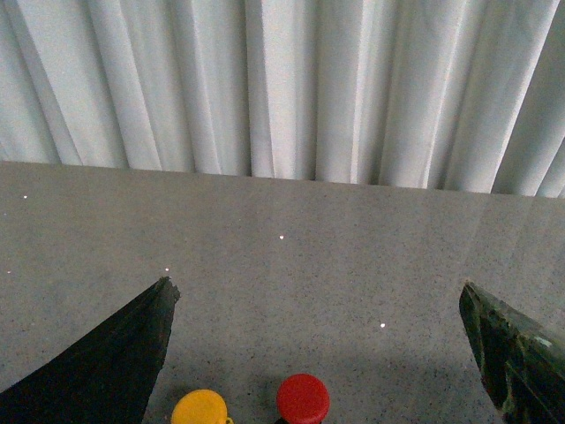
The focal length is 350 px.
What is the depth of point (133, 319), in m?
0.080
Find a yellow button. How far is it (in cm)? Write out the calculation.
Position in the image: (203, 406)
Edge pixels: (176, 406), (226, 406)
Size in the image = 226 − 176 = 50 px
Actual size ≈ 3.5 cm
Depth = focal length × actual size ÷ size in the image = 350 × 3.5 ÷ 50 = 24.5 cm
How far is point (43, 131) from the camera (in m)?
0.760
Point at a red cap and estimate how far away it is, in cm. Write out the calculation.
Position in the image: (303, 397)
Edge pixels: (276, 398), (328, 398)
Size in the image = 328 − 276 = 52 px
Actual size ≈ 3.7 cm
Depth = focal length × actual size ÷ size in the image = 350 × 3.7 ÷ 52 = 24.9 cm
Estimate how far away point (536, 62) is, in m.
0.534
